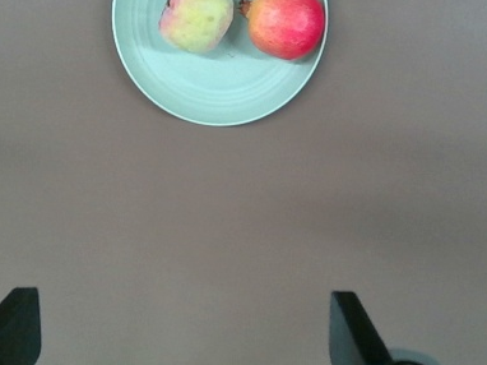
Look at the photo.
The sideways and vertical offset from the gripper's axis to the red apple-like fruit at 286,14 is 8 centimeters to the right and 13 centimeters up.
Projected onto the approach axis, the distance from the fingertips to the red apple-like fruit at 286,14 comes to 33 centimeters.
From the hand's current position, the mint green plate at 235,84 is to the right.
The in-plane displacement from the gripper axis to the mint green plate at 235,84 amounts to 3 centimeters to the right and 6 centimeters up.
